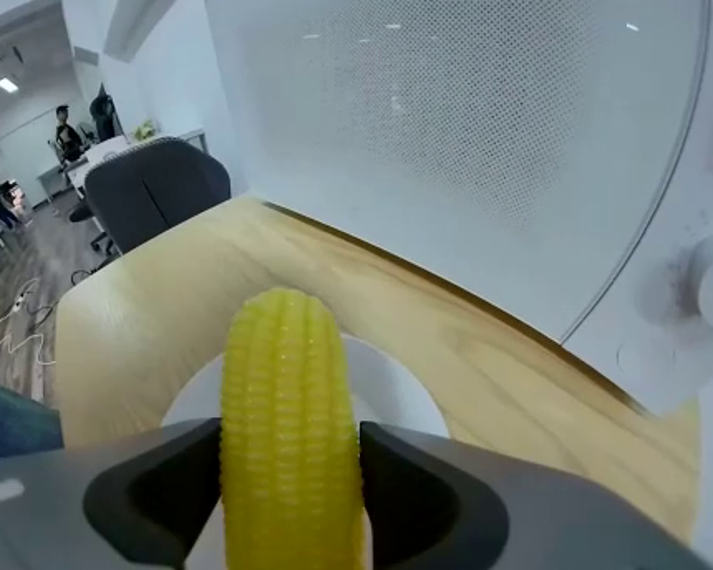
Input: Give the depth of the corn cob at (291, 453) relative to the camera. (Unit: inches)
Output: 2.6in
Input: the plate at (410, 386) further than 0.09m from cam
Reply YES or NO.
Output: YES
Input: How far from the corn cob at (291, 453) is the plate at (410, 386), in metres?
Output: 0.084m
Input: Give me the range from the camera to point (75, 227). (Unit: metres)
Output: 1.985m
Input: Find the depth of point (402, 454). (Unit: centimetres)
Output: 6.5cm
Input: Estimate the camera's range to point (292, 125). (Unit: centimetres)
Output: 19.8cm
